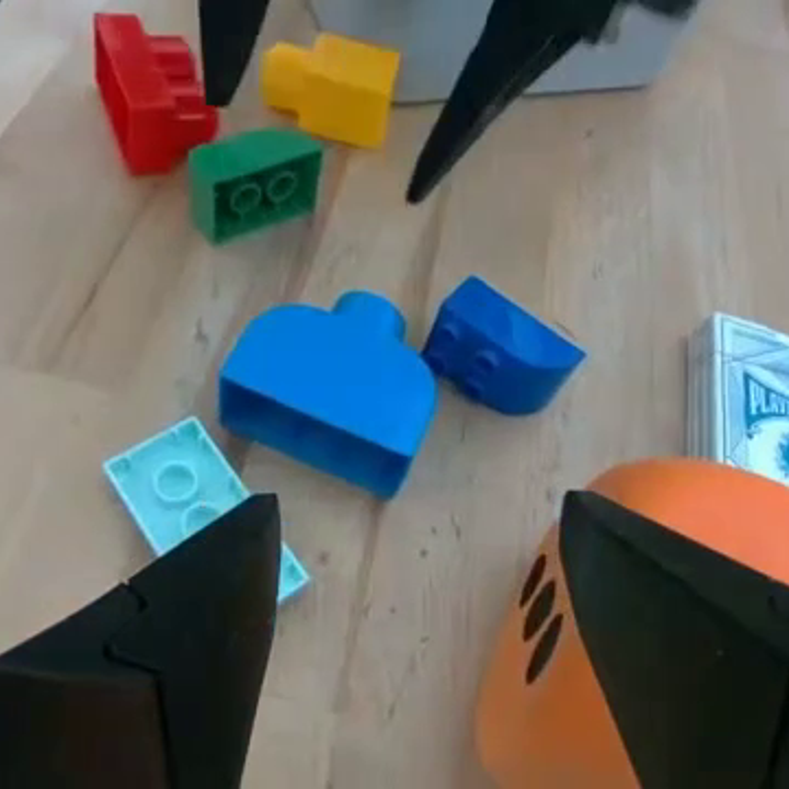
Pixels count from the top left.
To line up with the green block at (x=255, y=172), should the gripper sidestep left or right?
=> left
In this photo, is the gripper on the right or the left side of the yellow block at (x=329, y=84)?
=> right
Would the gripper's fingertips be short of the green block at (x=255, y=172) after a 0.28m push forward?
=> no
